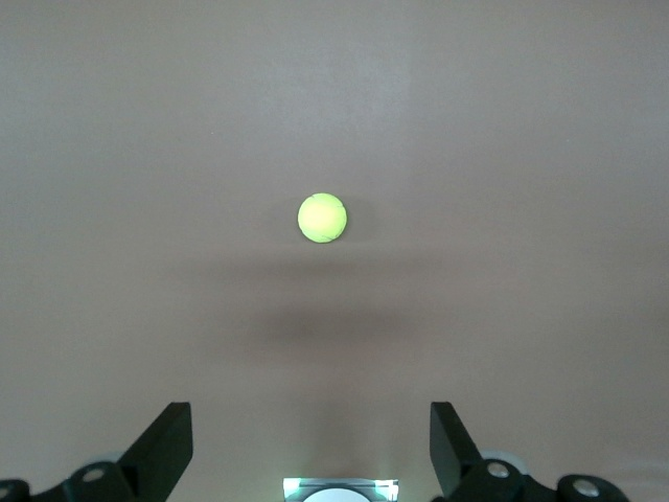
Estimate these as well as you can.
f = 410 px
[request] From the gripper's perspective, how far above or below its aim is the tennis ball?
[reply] 83mm up.
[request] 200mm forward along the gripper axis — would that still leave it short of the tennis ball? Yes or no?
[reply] Yes
